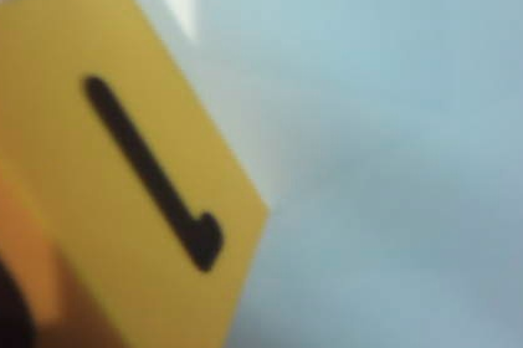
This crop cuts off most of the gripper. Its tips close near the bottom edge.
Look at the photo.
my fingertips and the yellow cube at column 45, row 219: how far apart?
46 millimeters.

